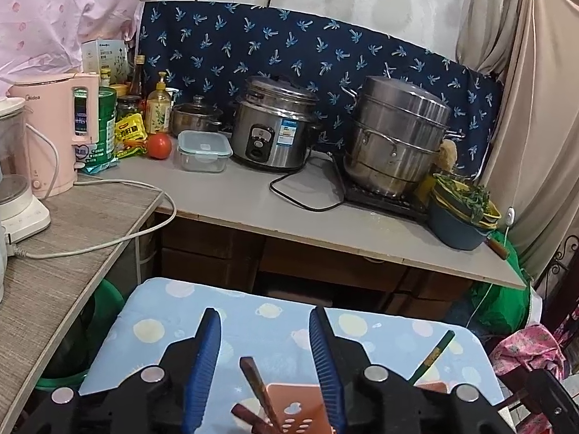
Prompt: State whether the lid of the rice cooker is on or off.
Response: The rice cooker's lid is on.

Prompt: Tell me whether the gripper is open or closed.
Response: It is open.

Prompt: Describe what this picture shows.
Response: Black gripper fingers with blue inner pads are above a light blue spotted surface in a home kitchen, with a rice cooker, a stacked steamer pot and other kitchen items on the counters behind.

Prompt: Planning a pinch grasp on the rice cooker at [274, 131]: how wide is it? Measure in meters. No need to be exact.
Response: 0.25 m

